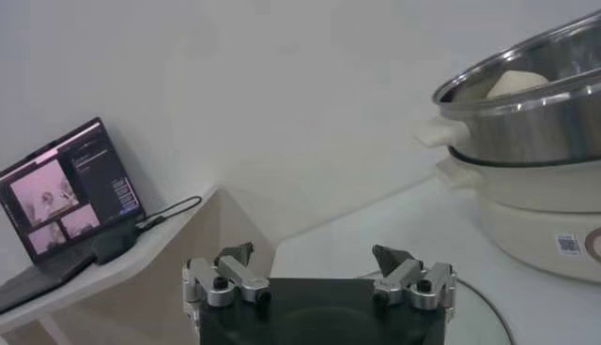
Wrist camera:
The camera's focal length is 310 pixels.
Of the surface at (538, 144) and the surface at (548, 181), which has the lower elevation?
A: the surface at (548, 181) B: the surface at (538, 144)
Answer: A
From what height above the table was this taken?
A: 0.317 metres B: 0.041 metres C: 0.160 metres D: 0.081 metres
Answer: A
